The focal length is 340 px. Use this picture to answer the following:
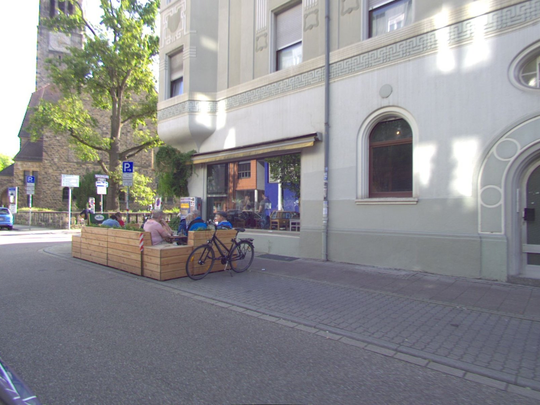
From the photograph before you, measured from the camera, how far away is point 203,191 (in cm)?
1238

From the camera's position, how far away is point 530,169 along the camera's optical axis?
6305 mm

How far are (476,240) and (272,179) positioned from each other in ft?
41.3

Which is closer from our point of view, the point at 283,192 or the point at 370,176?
the point at 370,176

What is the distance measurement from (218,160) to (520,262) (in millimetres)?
8927

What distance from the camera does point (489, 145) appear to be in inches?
256

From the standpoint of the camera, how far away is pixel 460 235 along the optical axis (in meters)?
6.77

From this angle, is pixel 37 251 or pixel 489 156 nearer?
pixel 489 156

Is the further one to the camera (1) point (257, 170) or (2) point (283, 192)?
(2) point (283, 192)

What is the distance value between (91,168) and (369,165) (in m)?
39.3

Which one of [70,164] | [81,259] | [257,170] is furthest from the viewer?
[70,164]

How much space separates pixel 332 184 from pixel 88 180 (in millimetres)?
35992

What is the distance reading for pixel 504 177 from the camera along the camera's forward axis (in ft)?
20.8

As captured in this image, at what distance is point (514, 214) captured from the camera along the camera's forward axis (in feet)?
20.6

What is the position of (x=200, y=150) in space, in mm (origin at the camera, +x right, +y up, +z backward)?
(-2587, 1895, -12506)

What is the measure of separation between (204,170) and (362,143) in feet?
20.3

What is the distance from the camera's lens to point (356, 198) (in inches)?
328

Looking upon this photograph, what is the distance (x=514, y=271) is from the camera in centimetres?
622

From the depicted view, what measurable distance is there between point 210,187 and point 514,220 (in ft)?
30.4

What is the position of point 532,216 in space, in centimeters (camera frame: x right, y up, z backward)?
(484, -25, -622)

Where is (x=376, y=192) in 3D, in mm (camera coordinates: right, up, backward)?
(2650, 244, -8355)

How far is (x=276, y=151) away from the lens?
10.1m

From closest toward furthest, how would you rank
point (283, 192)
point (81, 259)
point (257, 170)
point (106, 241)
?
1. point (106, 241)
2. point (81, 259)
3. point (257, 170)
4. point (283, 192)
